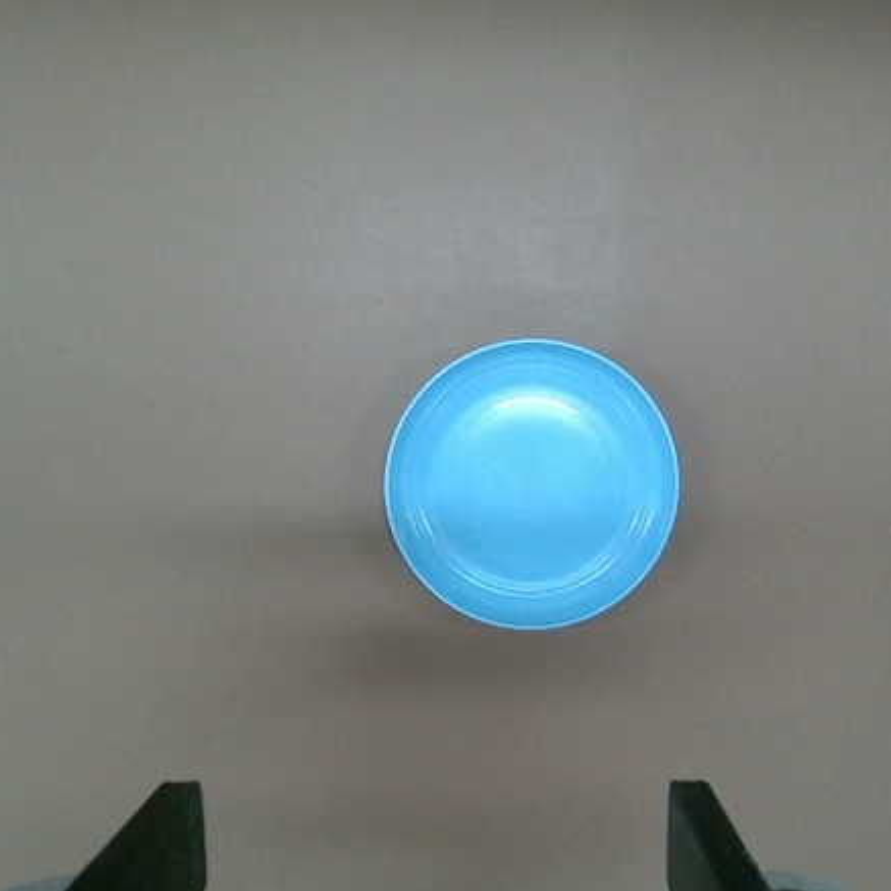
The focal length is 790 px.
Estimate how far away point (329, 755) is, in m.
0.59
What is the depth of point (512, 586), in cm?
55.9
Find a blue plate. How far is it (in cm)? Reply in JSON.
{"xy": [533, 474], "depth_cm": 55.0}
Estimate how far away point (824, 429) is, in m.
0.55
